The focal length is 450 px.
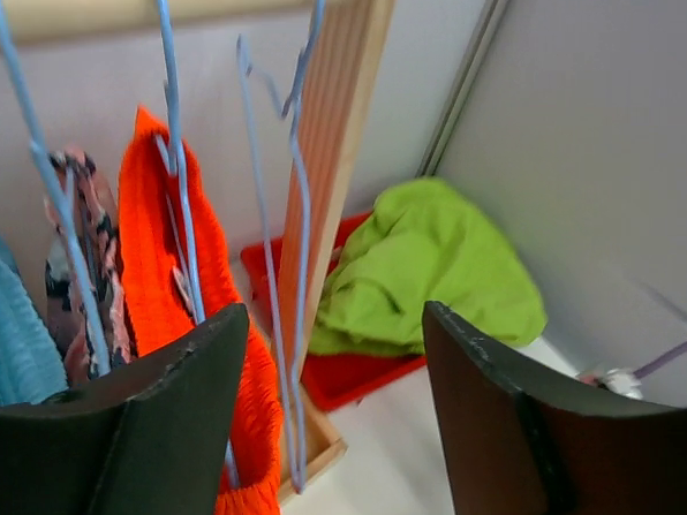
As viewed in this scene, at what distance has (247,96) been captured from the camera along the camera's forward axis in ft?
1.872

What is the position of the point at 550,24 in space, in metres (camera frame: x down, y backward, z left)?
(-0.357, -0.687, -0.317)

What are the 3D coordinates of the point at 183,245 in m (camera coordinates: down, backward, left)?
(-0.009, -0.334, 0.119)

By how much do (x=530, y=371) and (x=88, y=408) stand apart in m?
0.078

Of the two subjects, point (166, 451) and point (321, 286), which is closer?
point (166, 451)

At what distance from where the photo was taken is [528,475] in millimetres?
69

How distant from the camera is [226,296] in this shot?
0.333 meters

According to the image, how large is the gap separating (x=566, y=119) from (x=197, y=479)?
0.783 metres

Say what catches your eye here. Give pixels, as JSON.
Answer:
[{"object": "empty hanger", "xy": [295, 209]}]

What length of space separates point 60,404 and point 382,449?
2.052 feet

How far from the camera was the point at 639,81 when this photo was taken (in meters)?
0.622

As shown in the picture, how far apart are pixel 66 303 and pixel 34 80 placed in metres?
0.239

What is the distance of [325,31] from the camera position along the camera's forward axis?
263 mm

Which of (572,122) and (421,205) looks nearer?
(572,122)

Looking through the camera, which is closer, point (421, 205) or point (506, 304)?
point (506, 304)

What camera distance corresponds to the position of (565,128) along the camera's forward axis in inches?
28.63

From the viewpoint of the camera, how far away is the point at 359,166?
836mm

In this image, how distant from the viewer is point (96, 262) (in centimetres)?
30.2
